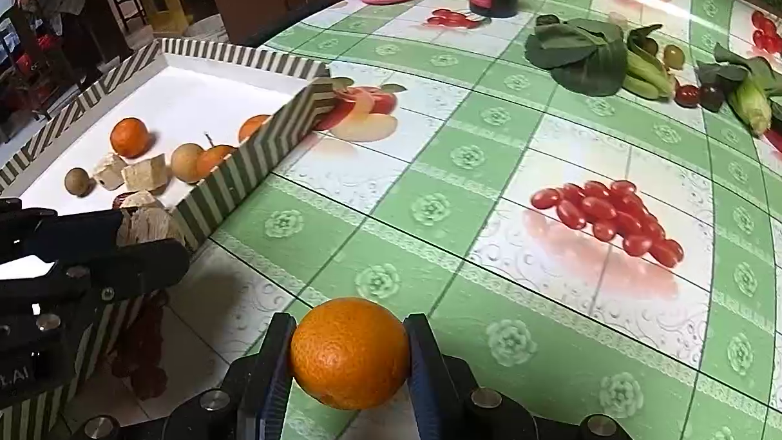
Input: would the orange at (x=348, y=347) be more than 60 mm across
Reply YES or NO.
Output: NO
